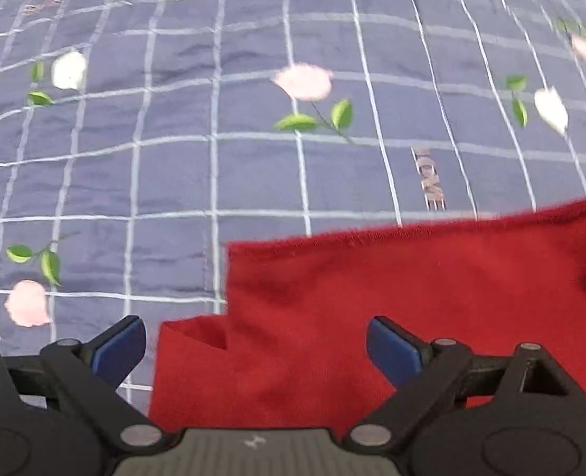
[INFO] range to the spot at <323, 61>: 33.5 cm
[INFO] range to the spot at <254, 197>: 29.8 cm
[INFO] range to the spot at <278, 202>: 29.6 cm
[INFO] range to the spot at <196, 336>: 25.0 cm
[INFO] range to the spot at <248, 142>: 31.3 cm
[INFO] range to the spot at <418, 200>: 29.6 cm
